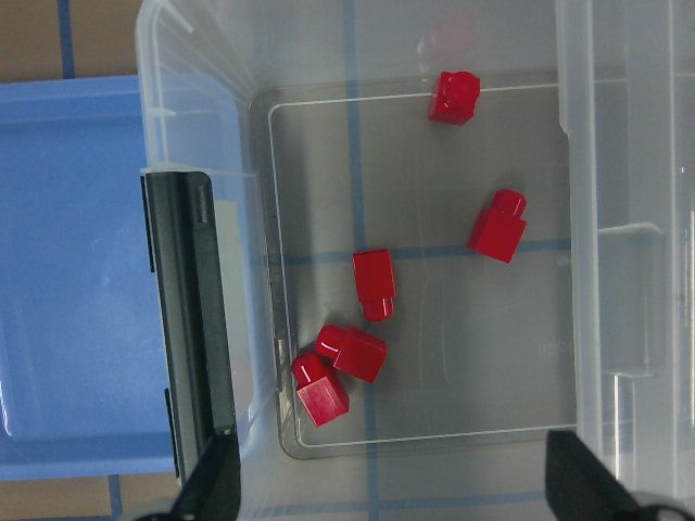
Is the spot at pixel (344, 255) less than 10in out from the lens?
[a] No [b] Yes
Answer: a
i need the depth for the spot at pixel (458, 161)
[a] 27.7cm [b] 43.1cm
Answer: b
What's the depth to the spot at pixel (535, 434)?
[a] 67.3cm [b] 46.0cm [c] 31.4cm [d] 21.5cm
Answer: b
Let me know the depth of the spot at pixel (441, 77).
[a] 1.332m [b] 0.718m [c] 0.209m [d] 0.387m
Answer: d
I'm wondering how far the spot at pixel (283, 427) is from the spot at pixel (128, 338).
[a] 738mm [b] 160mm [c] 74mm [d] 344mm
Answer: b
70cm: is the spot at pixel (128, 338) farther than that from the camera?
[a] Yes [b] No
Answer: b
